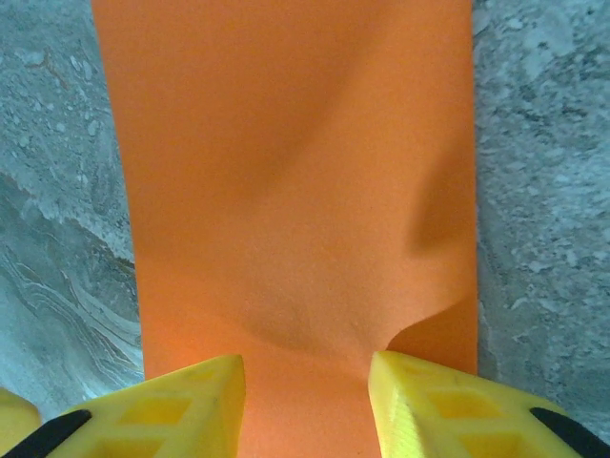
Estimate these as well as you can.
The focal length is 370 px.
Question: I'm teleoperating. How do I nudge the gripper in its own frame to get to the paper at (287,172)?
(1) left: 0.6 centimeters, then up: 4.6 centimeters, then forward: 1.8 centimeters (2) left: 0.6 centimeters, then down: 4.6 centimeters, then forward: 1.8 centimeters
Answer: (1)

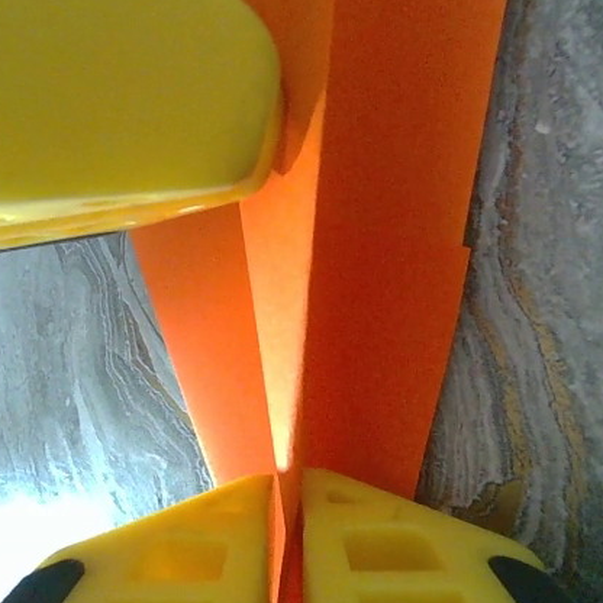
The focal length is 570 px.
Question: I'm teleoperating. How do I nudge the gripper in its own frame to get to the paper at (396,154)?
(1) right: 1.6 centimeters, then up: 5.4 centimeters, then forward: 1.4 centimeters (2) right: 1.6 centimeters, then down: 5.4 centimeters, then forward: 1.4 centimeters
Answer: (1)

